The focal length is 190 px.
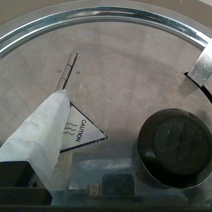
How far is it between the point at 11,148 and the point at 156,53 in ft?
0.430

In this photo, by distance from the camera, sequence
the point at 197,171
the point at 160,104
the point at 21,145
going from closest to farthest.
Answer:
the point at 21,145, the point at 197,171, the point at 160,104

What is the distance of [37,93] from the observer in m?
0.144

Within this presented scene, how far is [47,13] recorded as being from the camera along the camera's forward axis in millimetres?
167

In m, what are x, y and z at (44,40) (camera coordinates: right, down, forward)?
(-0.050, -0.054, 0.164)

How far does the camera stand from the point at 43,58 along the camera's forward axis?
15.6cm

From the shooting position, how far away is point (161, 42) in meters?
0.163

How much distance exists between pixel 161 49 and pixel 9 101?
0.125 metres

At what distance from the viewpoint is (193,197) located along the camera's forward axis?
0.108 m

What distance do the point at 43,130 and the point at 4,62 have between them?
0.332ft

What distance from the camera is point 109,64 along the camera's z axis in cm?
15.4

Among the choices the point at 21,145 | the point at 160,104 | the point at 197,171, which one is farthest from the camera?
the point at 160,104

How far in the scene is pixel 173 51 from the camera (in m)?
0.159

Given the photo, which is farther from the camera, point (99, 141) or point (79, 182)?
point (99, 141)

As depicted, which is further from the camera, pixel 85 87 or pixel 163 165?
pixel 85 87

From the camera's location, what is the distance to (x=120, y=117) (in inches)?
5.26

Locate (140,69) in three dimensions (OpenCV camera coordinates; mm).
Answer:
(28, -30, 153)

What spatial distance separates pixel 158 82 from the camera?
5.81 inches

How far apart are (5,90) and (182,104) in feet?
0.420

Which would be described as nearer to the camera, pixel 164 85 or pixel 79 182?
pixel 79 182

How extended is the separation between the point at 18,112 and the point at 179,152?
0.353 feet

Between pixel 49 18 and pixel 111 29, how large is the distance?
0.052 m

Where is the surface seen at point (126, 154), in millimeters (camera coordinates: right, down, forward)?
(14, 31, 122)
